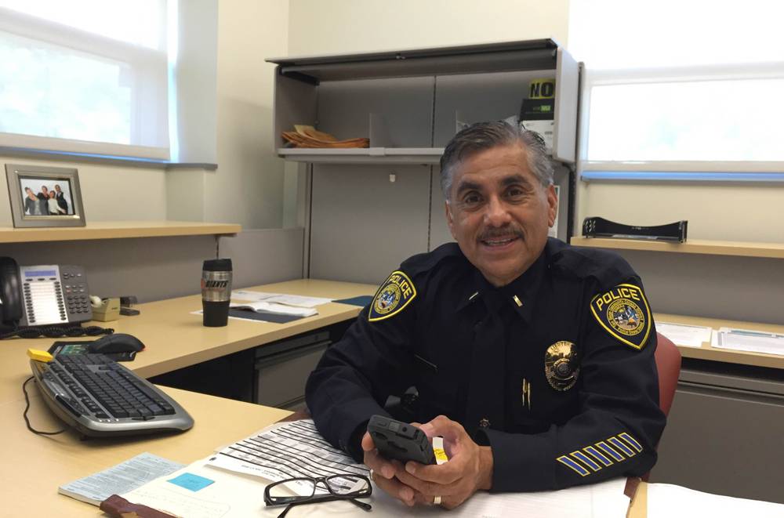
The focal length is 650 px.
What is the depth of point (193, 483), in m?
0.918
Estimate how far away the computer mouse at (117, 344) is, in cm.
160.8
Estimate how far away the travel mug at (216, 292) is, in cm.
201.4
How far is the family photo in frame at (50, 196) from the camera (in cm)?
206.1
